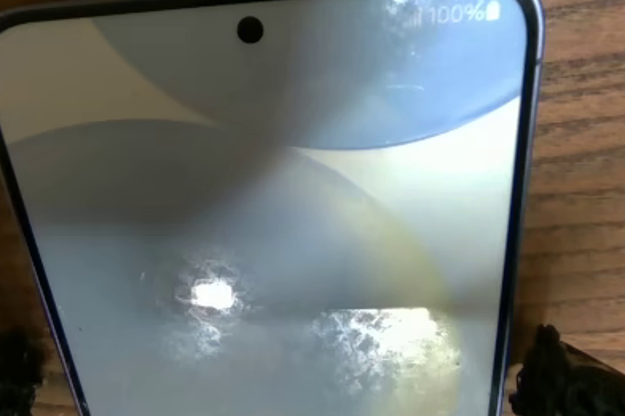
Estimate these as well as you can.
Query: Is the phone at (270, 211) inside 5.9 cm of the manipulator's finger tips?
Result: yes
